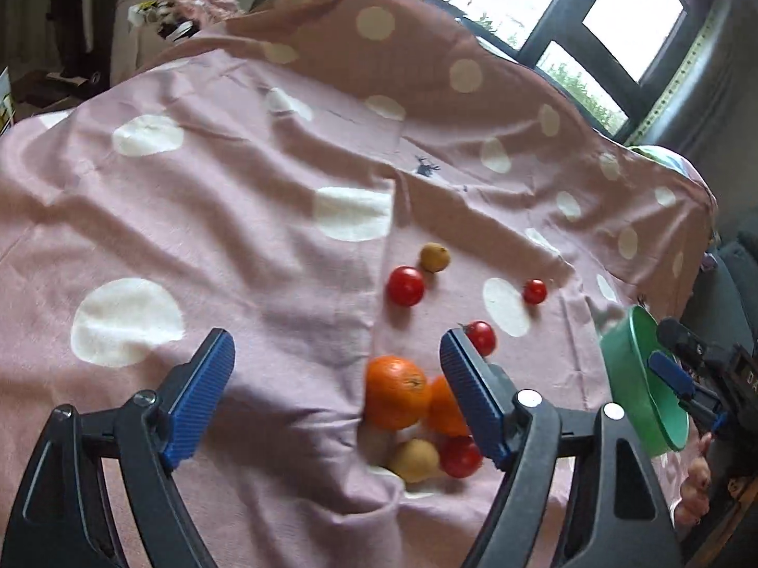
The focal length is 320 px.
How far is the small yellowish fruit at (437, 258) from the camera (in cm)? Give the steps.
Real size ≈ 2.8 cm
Opposite edges: (419, 256), (451, 260)
Apparent size = √((451 − 419)² + (260 − 256)²) = 32 px
Depth = focal length × real size / apparent size = 320 × 2.8 / 32 = 28.0 cm
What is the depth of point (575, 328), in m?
0.278
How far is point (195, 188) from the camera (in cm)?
22.0
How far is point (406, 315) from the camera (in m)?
0.232
